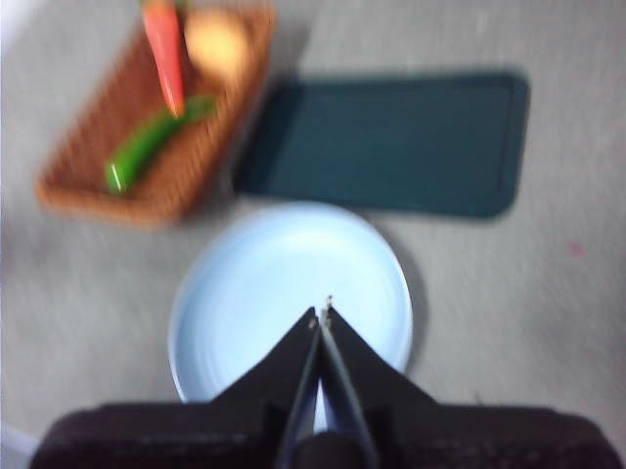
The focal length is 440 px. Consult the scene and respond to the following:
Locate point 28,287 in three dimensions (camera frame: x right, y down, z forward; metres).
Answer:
(-0.318, 0.060, 0.482)

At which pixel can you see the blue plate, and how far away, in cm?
(255, 283), 39.8 cm

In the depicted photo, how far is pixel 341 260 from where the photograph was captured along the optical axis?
380mm

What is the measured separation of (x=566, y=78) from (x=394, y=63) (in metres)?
0.161

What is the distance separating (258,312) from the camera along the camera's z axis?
38.4 centimetres

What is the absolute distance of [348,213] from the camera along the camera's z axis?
39.7 cm

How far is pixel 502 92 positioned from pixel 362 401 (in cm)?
38.9

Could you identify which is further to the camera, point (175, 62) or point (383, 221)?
point (175, 62)

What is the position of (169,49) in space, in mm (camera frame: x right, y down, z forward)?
(-167, -203, 490)

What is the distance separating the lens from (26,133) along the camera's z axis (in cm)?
61.9

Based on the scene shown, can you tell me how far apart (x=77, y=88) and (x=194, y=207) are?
1.126 ft

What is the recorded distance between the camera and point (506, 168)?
0.364m

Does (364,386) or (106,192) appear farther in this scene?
(106,192)

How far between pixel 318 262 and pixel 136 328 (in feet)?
0.605

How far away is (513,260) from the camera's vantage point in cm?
33.5

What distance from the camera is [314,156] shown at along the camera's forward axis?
43.5 cm

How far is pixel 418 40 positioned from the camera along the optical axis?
18.31 inches
